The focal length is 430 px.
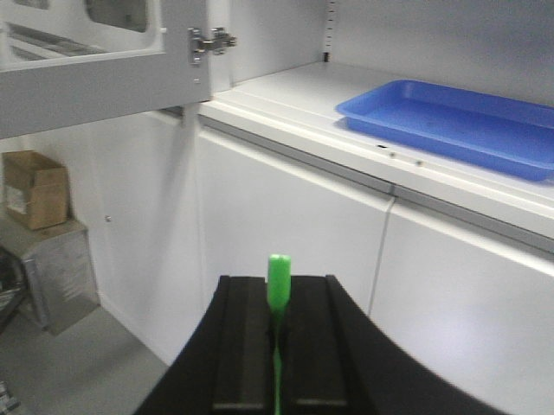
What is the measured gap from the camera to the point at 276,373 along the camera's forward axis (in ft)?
0.29

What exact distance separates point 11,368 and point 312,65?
1.28 metres

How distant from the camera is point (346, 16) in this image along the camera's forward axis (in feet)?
3.40

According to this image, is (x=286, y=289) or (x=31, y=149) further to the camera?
(x=31, y=149)

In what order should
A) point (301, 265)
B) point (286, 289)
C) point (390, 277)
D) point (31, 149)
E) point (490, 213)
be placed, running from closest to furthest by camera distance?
point (286, 289), point (490, 213), point (390, 277), point (301, 265), point (31, 149)

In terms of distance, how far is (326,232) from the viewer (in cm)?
70.3

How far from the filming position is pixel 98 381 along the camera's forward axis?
130.1 centimetres

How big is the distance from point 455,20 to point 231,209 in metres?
0.60

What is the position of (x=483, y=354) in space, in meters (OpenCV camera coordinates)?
(0.282, 0.220, 0.586)

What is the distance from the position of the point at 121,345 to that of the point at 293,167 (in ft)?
3.44

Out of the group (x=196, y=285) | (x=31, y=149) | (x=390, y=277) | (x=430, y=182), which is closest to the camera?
(x=430, y=182)

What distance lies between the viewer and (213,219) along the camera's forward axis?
90.8 cm

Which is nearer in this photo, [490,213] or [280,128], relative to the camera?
[490,213]

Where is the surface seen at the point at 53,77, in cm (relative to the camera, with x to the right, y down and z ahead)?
(-31.9, -16.7, 61.7)

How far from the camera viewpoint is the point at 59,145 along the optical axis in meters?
1.32

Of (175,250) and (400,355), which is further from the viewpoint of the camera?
(175,250)

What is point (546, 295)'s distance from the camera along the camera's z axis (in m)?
0.50

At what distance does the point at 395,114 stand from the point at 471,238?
0.930 ft

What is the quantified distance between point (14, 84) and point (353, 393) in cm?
65.9

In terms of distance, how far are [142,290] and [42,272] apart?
1.076ft

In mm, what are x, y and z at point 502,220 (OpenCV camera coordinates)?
(268, 31, 510)

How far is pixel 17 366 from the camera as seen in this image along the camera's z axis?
133.9 cm

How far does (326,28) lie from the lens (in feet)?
3.54
